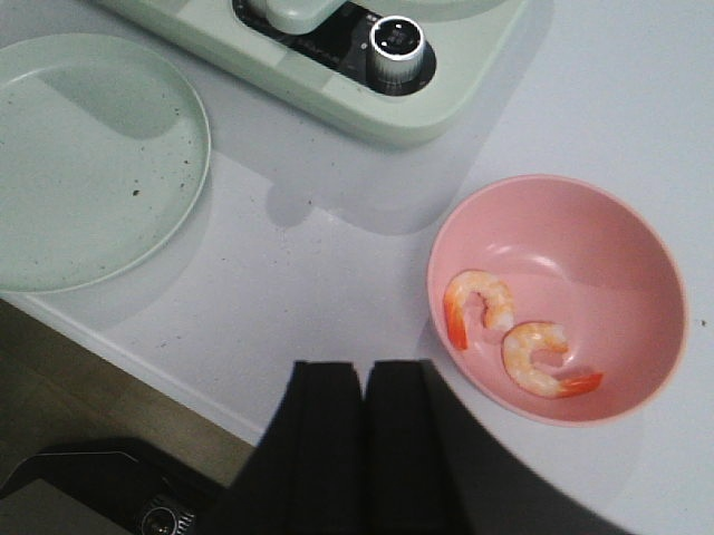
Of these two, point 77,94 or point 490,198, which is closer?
point 490,198

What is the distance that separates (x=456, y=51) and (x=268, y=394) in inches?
9.15

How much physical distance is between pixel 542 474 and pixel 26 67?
1.367 feet

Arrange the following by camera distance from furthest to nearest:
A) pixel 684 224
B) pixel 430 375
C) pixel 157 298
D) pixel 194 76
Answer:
1. pixel 194 76
2. pixel 684 224
3. pixel 157 298
4. pixel 430 375

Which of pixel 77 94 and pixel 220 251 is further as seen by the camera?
pixel 77 94

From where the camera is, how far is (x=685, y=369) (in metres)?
0.326

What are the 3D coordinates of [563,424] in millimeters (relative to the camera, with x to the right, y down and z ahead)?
(96, 80, 261)

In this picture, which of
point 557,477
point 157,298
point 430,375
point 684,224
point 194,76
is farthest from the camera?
point 194,76

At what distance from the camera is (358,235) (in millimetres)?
349

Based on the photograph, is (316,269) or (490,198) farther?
(316,269)

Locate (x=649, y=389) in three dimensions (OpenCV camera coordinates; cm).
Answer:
(13.9, 6.5, 26.6)

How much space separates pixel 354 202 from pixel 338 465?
0.287 m

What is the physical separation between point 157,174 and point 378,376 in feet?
0.966

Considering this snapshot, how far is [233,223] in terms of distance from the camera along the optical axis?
1.140 feet

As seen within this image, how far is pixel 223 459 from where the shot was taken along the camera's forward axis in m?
0.987

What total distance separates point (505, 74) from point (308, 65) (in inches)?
6.19

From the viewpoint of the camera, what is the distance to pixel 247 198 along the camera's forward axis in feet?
1.162

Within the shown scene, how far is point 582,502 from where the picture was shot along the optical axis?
296 mm

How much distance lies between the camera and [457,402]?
0.302 ft

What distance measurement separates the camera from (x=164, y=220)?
1.121 ft

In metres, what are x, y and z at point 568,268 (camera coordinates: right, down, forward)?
(0.125, 0.008, 0.332)

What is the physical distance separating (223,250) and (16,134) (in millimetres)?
161

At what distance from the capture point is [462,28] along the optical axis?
344mm
